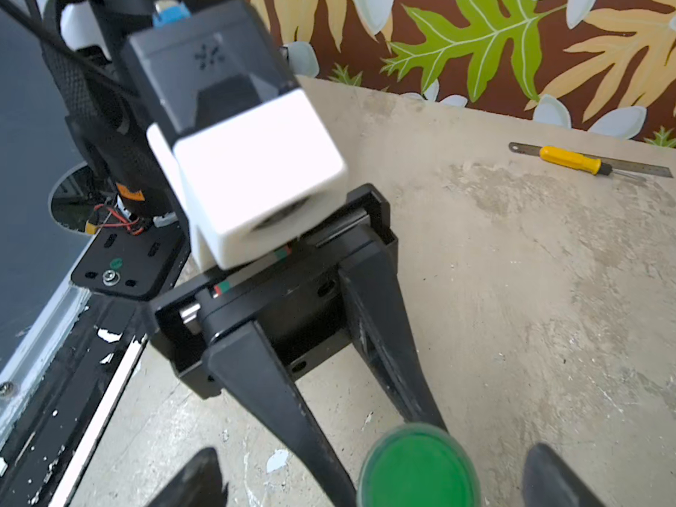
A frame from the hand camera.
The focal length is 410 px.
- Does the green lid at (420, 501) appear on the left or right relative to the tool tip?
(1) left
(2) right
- (2) right
